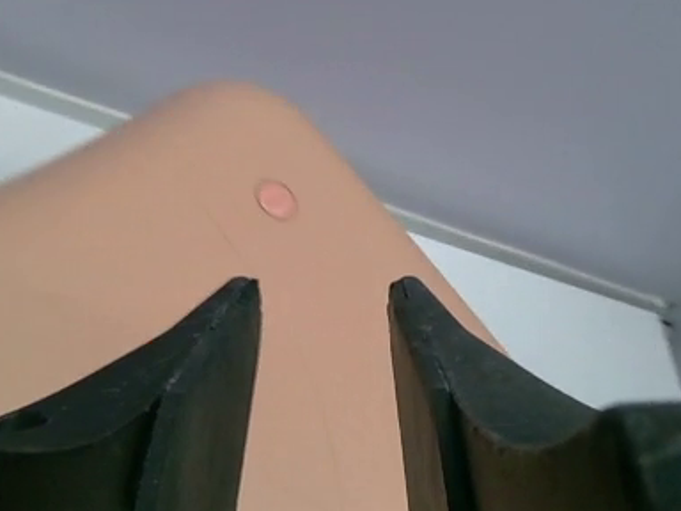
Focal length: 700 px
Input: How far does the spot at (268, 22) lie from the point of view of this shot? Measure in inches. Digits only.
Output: 23.8
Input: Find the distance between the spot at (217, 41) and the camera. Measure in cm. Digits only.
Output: 62.4
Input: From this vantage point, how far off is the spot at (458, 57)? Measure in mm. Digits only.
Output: 639
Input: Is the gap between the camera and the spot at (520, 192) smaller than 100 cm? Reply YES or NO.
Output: YES.
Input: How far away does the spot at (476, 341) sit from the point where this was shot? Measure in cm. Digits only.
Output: 10.6
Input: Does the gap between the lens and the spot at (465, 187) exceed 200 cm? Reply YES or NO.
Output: NO.
